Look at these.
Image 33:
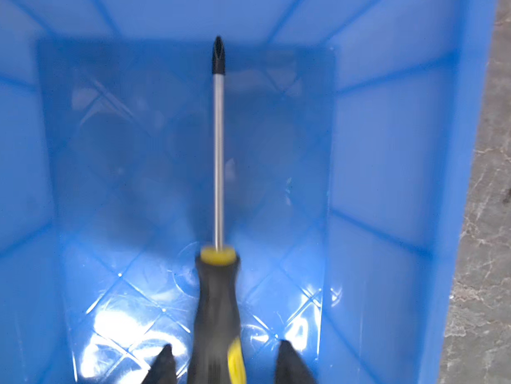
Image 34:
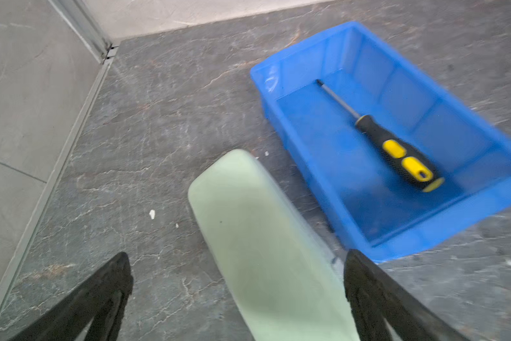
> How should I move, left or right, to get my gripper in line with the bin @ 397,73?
Right
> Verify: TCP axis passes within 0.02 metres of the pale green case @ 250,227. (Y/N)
N
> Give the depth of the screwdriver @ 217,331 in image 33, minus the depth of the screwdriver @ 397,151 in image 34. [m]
-0.095 metres
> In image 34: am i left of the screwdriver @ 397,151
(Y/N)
Y
